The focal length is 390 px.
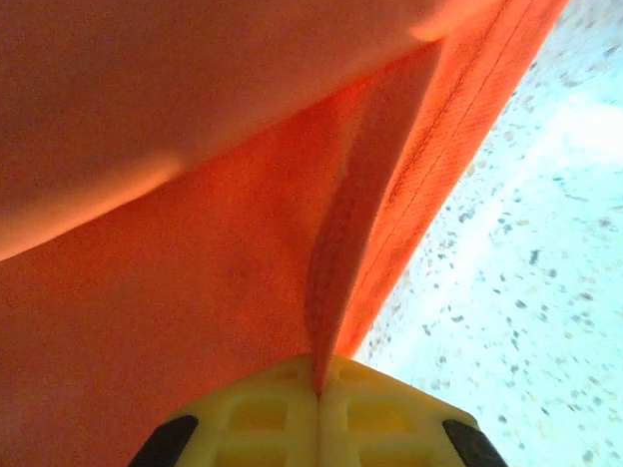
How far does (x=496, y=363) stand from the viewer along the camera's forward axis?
0.463 feet

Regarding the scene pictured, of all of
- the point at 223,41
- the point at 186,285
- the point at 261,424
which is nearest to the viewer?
the point at 261,424

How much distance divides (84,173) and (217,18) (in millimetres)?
58

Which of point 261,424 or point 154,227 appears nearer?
point 261,424

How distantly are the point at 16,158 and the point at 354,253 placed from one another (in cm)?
10.3

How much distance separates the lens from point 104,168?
0.11 m

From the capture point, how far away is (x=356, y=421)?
0.231ft

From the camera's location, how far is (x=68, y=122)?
4.48 inches

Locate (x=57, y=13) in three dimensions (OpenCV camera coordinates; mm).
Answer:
(-73, -63, 111)

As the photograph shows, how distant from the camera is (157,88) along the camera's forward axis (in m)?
0.11

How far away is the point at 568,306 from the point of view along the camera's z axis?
0.444 ft

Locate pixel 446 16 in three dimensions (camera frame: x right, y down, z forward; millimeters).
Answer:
(38, -61, 108)

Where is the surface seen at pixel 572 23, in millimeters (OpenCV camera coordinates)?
(80, -64, 117)

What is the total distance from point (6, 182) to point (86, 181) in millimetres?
25

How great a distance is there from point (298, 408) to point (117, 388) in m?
0.10

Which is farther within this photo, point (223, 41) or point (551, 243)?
point (551, 243)

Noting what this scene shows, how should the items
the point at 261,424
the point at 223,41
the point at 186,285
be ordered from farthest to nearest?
the point at 186,285 → the point at 223,41 → the point at 261,424

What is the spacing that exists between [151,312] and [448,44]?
0.13m

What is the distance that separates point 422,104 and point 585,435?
13.9 cm

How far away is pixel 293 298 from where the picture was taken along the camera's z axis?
127mm

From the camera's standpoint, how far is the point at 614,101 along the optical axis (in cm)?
12.1

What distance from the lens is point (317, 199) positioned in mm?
120

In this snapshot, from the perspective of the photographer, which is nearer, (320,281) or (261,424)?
(261,424)
